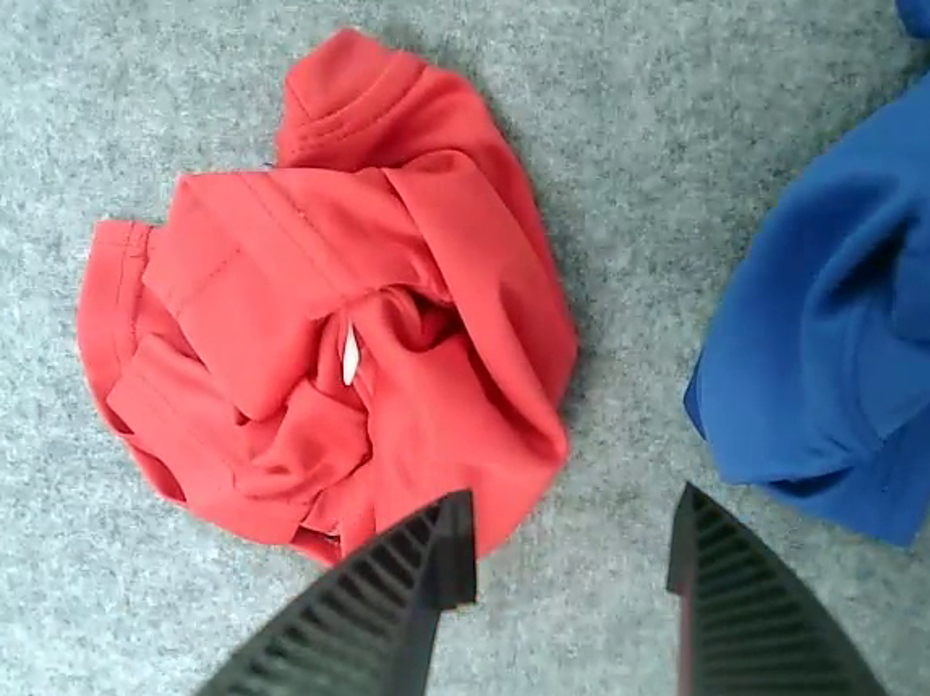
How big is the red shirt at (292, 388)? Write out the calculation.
Physical span ≈ 15.9 cm
Edge pixels: (162, 494), (531, 196)
Apparent span = √((531 - 162)² + (494 - 196)²) = 474 px
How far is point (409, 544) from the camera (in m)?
0.117
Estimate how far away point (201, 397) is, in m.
0.229
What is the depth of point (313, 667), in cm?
8.9
